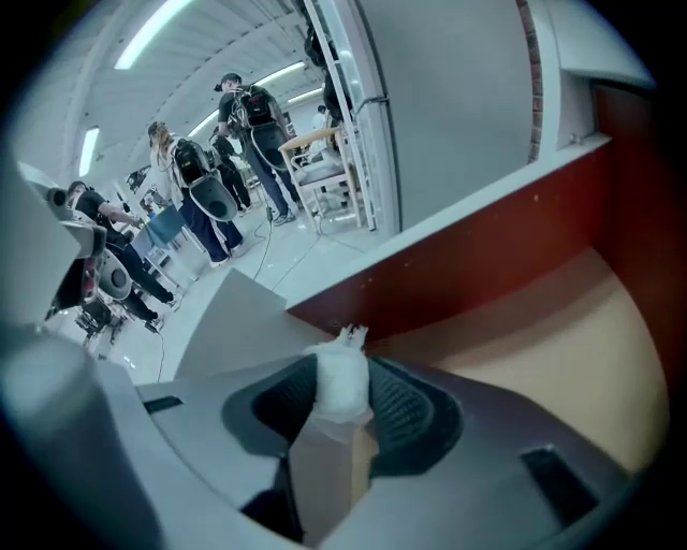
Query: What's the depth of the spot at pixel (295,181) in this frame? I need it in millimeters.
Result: The depth is 961 mm.
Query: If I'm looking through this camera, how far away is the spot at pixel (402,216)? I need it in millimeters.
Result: About 493 mm.
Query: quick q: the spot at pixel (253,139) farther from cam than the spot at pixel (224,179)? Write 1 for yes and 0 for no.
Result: 0
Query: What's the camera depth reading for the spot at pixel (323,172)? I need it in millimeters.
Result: The depth is 1114 mm.
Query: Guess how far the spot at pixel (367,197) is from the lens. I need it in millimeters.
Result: Estimated at 961 mm.
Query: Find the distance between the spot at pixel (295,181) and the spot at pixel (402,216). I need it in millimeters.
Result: Close to 823 mm.
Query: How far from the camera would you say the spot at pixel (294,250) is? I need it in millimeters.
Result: 1239 mm, roughly.
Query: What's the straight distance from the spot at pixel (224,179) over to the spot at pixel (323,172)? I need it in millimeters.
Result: About 2186 mm apart.
